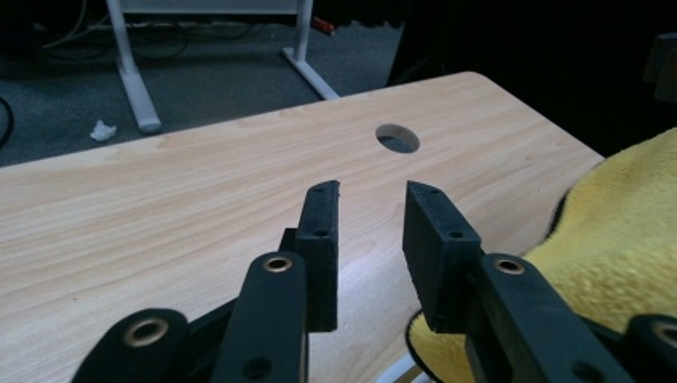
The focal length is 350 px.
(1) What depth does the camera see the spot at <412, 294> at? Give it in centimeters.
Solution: 24.8 cm or so.
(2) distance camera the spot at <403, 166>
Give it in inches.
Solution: Maybe 13.5 in.
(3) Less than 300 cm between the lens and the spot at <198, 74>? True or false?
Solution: true
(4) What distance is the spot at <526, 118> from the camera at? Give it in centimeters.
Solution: The depth is 46.6 cm.
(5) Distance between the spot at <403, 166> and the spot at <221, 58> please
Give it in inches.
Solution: Estimated: 59.3 in.
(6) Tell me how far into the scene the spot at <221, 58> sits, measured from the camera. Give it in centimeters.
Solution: Roughly 159.2 cm from the viewpoint.
